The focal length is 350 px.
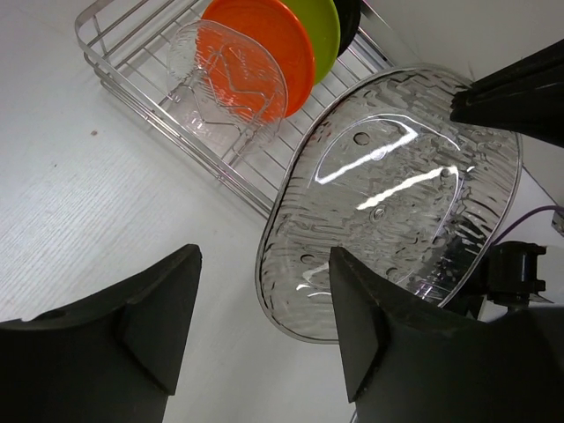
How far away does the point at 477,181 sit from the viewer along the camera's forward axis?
19.2cm

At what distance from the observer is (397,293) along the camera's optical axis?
0.301ft

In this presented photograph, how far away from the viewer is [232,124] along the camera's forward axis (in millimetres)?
465

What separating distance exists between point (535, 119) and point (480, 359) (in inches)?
6.04

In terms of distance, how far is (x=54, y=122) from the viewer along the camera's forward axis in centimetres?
38.3

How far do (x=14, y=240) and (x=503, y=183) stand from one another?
427 mm

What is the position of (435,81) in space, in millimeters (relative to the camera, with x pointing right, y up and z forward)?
(72, 60, 154)

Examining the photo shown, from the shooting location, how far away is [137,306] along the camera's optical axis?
0.084 metres

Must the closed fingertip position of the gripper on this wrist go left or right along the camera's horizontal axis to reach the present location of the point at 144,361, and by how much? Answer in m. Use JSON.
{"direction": "left", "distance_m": 0.029}

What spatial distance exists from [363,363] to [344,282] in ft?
0.094

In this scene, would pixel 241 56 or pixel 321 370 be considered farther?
pixel 321 370

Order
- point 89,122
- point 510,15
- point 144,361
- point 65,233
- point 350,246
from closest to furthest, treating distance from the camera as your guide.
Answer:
point 144,361, point 350,246, point 65,233, point 89,122, point 510,15

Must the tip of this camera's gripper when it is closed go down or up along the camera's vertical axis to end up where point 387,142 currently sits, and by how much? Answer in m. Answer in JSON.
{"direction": "up", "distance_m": 0.052}

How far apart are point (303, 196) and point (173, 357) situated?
0.085m

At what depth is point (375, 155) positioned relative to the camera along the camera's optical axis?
171mm

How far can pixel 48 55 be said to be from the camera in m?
0.392

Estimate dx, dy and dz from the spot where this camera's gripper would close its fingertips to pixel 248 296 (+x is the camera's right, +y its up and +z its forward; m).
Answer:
(-0.029, -0.086, 0.287)

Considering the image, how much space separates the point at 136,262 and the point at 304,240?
0.286m

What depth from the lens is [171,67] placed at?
0.444 m

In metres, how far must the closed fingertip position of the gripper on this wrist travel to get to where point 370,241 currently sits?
0.070

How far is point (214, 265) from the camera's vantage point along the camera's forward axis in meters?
0.426

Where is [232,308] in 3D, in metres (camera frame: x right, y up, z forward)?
(-0.053, -0.116, 0.426)

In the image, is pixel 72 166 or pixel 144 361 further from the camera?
pixel 72 166

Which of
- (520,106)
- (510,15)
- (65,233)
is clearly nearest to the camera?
(520,106)

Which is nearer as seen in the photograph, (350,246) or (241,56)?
(350,246)

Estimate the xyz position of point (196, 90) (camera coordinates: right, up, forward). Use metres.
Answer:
(-0.104, 0.163, 0.453)

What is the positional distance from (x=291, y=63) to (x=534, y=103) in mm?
287
